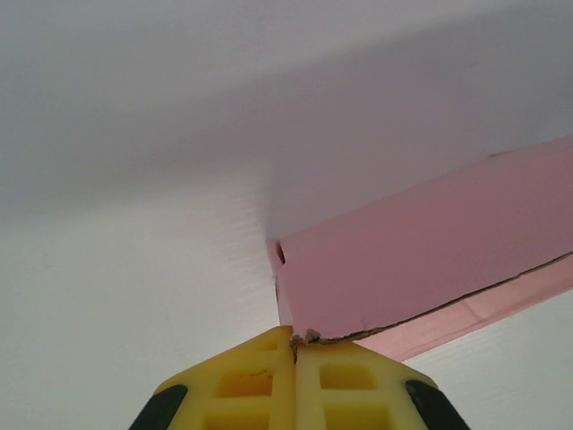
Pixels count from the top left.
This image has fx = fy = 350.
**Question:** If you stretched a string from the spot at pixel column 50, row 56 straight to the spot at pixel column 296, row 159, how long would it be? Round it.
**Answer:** approx. 15 centimetres

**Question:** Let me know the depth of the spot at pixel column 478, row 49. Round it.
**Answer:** approx. 22 centimetres

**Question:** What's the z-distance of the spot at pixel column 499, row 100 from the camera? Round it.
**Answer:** approx. 22 centimetres

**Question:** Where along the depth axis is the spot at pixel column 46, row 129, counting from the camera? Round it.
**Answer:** approx. 19 centimetres

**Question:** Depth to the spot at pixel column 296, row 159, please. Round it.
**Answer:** approx. 21 centimetres

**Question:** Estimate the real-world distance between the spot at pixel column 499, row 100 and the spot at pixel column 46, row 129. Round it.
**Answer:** approx. 27 centimetres

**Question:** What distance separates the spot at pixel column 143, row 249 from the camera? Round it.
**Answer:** approx. 20 centimetres

